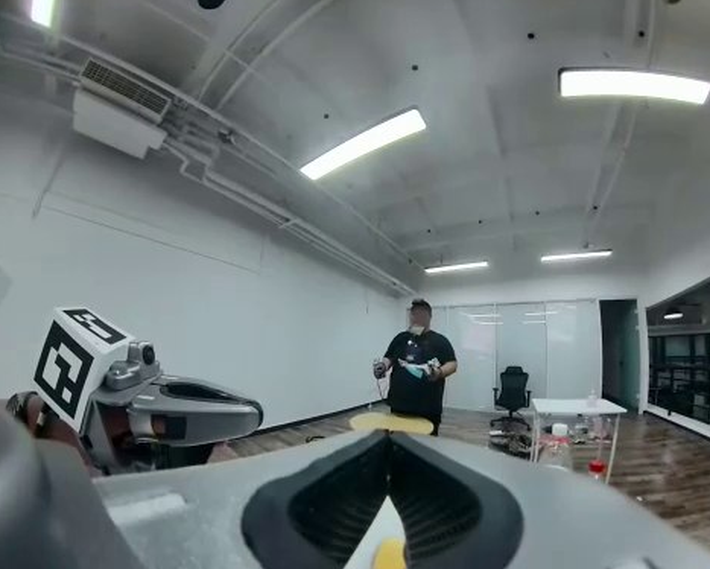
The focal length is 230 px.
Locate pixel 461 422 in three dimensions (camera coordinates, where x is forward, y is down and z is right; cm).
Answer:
(321.9, 236.1, 180.7)

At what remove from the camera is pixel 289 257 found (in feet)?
11.287

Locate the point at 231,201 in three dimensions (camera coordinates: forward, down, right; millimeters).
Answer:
(2841, -1091, -1594)

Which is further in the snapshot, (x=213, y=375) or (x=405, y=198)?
(x=405, y=198)

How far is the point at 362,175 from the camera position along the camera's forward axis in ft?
11.001

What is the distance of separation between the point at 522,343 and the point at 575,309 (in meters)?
1.318

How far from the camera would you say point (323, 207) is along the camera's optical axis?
12.676ft

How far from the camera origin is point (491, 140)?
7.601 feet

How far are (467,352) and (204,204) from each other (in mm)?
5223

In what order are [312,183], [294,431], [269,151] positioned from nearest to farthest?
[269,151], [294,431], [312,183]

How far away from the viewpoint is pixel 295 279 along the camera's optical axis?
3480 mm

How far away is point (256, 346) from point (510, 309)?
4.747m

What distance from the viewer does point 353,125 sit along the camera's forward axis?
2461 millimetres

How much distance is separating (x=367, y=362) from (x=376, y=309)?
1173mm

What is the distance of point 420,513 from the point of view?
2.47 inches

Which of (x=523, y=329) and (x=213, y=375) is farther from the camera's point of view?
(x=523, y=329)

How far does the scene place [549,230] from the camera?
3.308m

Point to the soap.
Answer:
(389, 557)
